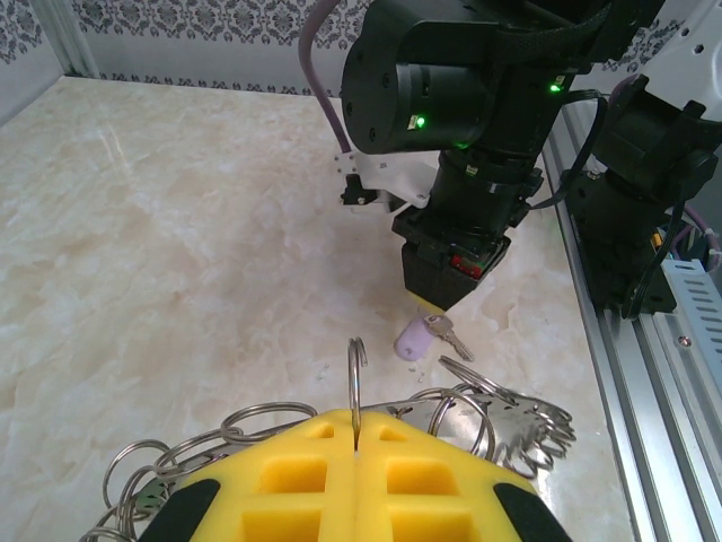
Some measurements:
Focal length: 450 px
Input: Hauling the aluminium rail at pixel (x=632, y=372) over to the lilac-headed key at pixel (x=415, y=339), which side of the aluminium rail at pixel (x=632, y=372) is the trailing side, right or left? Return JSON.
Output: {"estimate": "right"}
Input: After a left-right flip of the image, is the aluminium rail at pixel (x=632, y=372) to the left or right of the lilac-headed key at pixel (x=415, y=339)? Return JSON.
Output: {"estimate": "left"}
